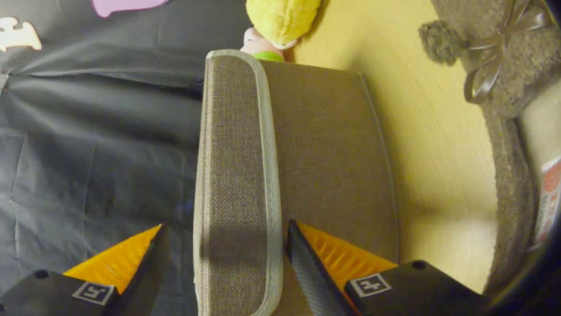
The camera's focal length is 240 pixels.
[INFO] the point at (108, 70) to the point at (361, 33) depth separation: 46.4 centimetres
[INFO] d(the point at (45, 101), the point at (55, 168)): 37.5 centimetres
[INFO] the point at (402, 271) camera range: 8.3 centimetres
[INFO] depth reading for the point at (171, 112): 83.6 centimetres
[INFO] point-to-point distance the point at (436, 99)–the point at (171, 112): 86.0 centimetres
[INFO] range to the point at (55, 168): 66.8 centimetres
